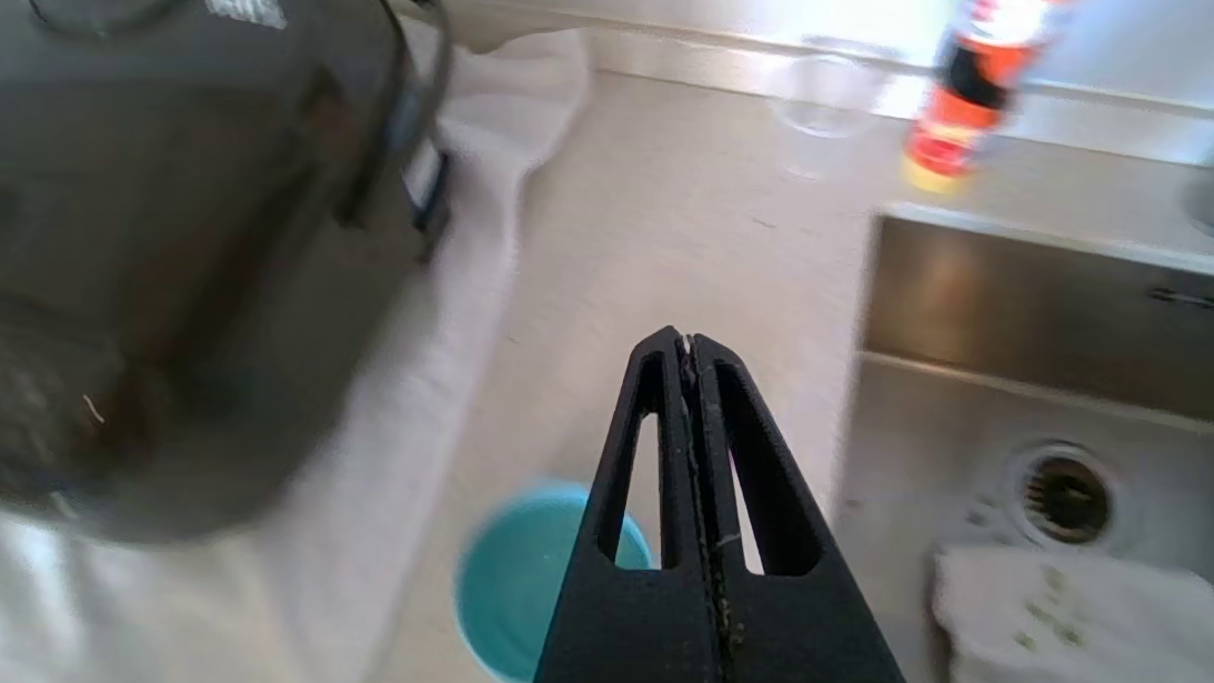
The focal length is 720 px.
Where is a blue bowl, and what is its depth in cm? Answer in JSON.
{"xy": [519, 552], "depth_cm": 43.6}
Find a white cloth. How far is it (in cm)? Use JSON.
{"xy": [1096, 669], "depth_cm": 62.0}
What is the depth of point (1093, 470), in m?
0.71
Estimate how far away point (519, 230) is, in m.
0.57
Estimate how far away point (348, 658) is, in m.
0.43
